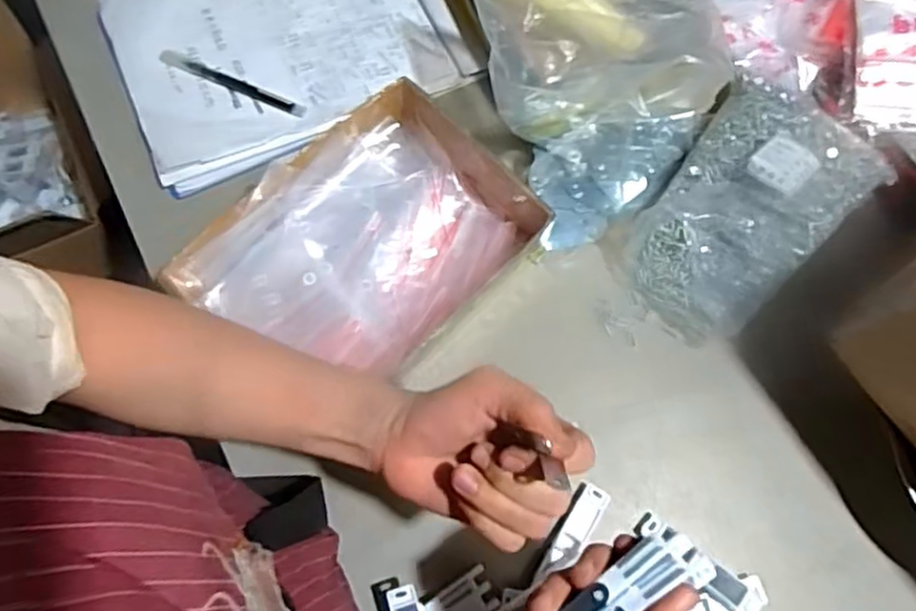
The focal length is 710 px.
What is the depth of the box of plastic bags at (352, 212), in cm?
56.6
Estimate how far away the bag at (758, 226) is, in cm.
58.4
